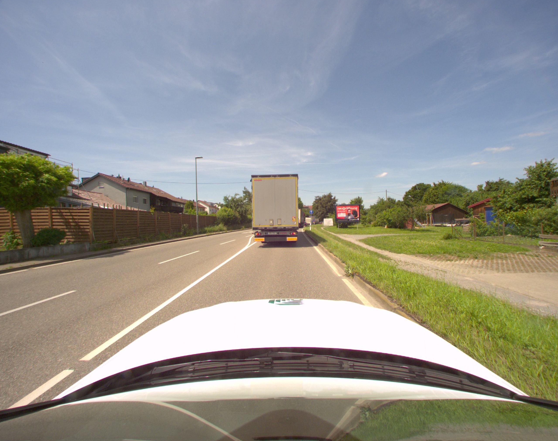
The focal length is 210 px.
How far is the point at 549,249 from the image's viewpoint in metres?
10.5

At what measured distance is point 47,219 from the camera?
10785 millimetres

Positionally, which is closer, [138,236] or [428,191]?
[138,236]

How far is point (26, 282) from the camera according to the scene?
564 centimetres

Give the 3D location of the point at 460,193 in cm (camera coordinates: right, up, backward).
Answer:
(4503, 668, -5149)

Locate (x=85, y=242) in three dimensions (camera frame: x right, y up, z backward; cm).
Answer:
(-935, -106, -1039)

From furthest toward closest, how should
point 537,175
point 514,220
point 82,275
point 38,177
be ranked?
point 537,175 → point 514,220 → point 38,177 → point 82,275

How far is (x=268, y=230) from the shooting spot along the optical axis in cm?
1369

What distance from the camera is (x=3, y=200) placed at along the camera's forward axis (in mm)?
8503

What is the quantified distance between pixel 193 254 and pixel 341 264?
21.6ft

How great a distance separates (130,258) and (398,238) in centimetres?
1850

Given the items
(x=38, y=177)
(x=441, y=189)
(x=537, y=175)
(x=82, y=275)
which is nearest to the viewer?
(x=82, y=275)

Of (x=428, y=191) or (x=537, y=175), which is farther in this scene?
(x=428, y=191)

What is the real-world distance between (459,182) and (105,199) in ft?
247

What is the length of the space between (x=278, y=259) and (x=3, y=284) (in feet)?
24.6

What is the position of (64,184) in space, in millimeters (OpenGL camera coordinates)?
(-9038, 1477, -9052)

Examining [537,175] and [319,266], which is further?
[537,175]

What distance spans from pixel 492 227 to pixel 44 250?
29048 mm

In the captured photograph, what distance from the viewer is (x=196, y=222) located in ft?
72.7

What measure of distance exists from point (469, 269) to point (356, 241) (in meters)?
9.73

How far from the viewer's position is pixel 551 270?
7128 millimetres

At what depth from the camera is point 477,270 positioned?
7.56 meters

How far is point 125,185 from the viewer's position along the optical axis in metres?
37.4
